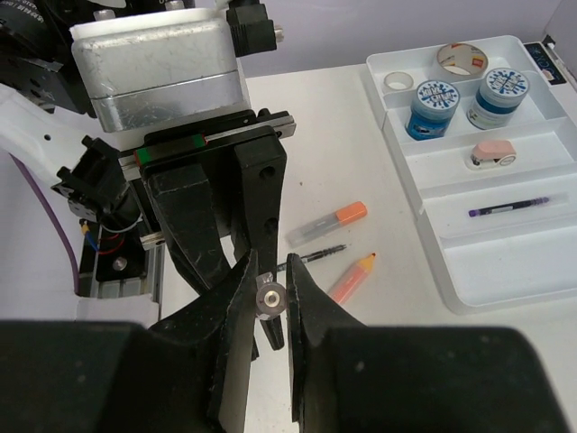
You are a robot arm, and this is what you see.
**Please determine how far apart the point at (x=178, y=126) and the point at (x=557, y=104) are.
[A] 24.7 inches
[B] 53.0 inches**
A

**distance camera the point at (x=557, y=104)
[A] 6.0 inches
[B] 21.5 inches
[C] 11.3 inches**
B

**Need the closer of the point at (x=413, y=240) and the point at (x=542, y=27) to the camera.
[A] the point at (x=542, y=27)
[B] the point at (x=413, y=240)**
B

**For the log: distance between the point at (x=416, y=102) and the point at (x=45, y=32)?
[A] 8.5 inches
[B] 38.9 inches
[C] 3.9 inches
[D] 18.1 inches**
D

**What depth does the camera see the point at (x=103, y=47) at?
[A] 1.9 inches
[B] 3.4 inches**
B

